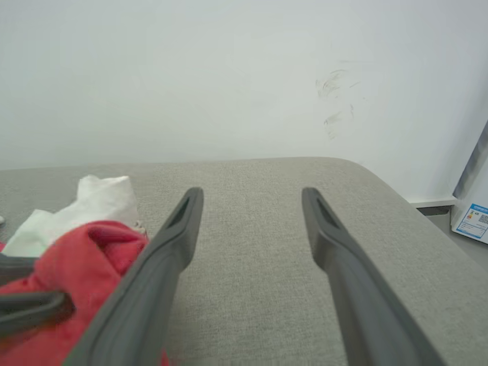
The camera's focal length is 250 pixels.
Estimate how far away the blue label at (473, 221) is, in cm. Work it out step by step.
True size ≈ 11.3 cm
Endpoints: (464, 235), (484, 207)
Size in pixels = √((484 − 464)² + (235 − 207)²) = 34 px
Distance = focal length × true size / size in pixels = 250 × 11.3 / 34 = 83.1 cm
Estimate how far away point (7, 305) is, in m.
0.090
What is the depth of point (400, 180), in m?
0.808
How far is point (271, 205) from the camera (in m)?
0.337
